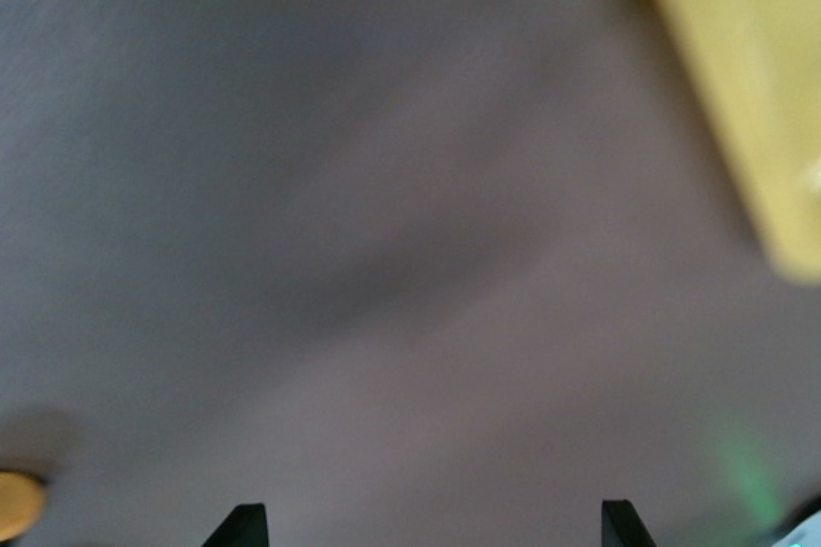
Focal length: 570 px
Q: lateral offset of the yellow button @ x=24, y=493 from the end effector's fingertips. Report lengths in cm. A rough figure will do. -> 23 cm left
How far does the hand need to go straight ahead to be even with the yellow button @ x=24, y=493 (cm)? A rough figure will do. -> approximately 14 cm
How far must I translate sideways so my jaws align with the yellow tray @ x=810, y=47 (cm)? A rough figure will do. -> 13 cm right
Give me the range from the camera to the yellow tray @ x=810, y=47. Report lengths in cm. A rough figure will do. -> approximately 20 cm
Teleop check: in the wrist view, should I jog up or down to line up with the yellow tray @ x=810, y=47, and how far (cm)? A rough figure will do. -> 15 cm up
